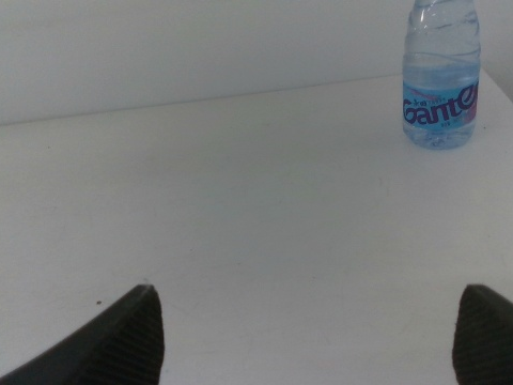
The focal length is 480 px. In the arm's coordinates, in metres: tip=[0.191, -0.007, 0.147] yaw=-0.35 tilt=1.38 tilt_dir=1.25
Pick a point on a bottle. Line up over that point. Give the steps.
Bottle: at (440, 64)
Going straight down, the gripper lands: below the picture
Gap right in the picture: about 0.122 m
Gap up in the picture: about 0.325 m
Picture right, in the arm's axes = (cos(yaw), sin(yaw)) = (cos(-0.35), sin(-0.35)) = (0.939, -0.343)
Picture up, in the arm's axes = (-sin(yaw), cos(yaw)) = (0.343, 0.939)
Move = gap right * picture right + gap up * picture up = 0.122 * (0.939, -0.343) + 0.325 * (0.343, 0.939) = (0.226, 0.263) m
Goal = tip + move = (0.191, -0.007) + (0.226, 0.263) = (0.417, 0.256) m
Length of the move = sqrt(0.226^2 + 0.263^2) = 0.347 m
Lined up before moving (within 0.02 m)? 0.347 >= 0.02, so no
